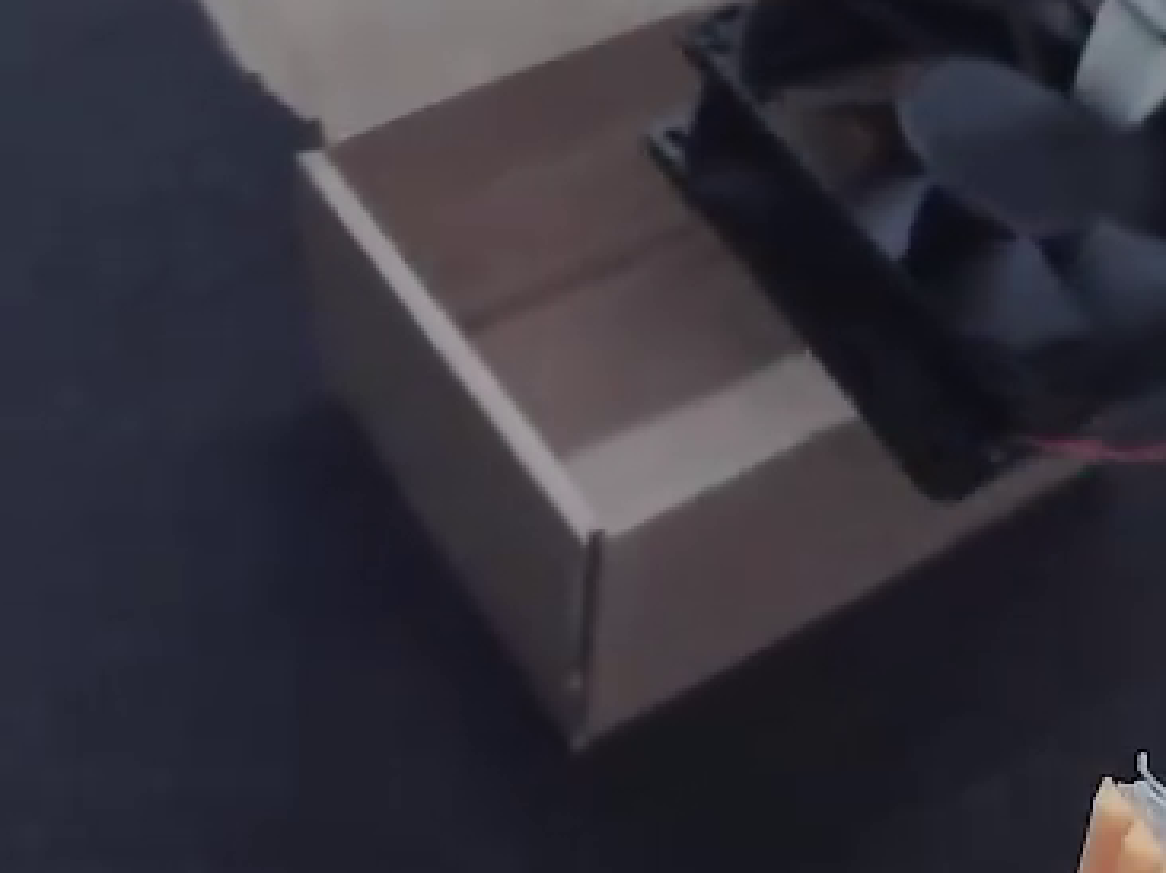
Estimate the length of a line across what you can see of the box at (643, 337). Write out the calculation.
Real span: about 15.3 cm
Opposite edges: (481, 86), (824, 615)
Span in the image = sqrt((824 - 481)^2 + (615 - 86)^2) = 630 px
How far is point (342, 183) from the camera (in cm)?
39.6
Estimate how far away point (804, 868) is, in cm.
39.2
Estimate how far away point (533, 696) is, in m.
0.419
